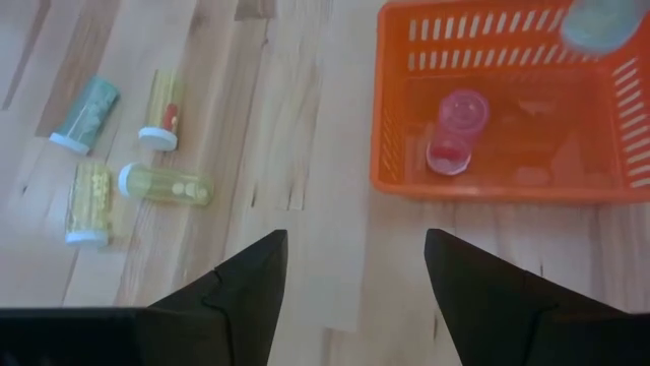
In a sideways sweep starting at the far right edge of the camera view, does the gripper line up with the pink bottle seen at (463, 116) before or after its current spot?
Before.

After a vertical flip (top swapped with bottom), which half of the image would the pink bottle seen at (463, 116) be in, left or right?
Right.

